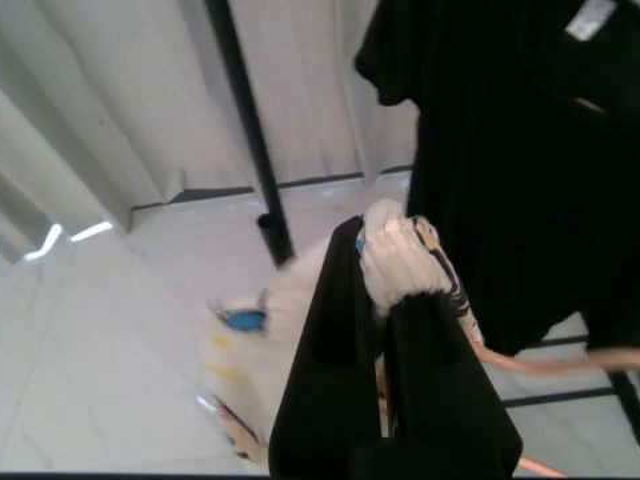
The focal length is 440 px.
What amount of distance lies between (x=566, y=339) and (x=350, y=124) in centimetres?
92.3

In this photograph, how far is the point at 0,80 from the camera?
1.12 metres

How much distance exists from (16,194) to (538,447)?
1.72 meters

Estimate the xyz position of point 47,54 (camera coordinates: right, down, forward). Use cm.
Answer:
(-72.8, -49.8, 117.2)

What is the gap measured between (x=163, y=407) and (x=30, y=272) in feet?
2.49

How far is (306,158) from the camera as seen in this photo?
1.58 metres

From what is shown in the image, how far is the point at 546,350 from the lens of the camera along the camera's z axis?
3.751ft

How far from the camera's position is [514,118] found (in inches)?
17.32

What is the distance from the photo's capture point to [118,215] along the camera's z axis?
5.146ft

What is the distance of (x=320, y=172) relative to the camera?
5.277 feet

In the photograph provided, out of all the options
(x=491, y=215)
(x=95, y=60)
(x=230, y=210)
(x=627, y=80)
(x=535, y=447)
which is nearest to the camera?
(x=627, y=80)

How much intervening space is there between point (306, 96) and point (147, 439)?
3.574 feet

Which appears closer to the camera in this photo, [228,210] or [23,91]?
[23,91]

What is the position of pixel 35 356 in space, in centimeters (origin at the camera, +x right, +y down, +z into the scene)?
(-87.4, 35.9, 134.7)

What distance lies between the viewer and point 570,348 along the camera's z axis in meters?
1.14

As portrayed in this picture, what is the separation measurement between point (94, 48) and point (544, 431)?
1528mm

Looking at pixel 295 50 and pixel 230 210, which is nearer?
pixel 295 50

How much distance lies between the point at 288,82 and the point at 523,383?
1079 mm

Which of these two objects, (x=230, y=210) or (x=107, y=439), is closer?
(x=107, y=439)

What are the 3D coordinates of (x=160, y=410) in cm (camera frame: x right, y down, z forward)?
(-43.6, 46.8, 120.1)

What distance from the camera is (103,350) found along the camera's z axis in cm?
133.3

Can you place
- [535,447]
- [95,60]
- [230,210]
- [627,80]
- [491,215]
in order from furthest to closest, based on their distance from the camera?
[230,210] → [95,60] → [535,447] → [491,215] → [627,80]

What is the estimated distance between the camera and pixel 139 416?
3.925ft
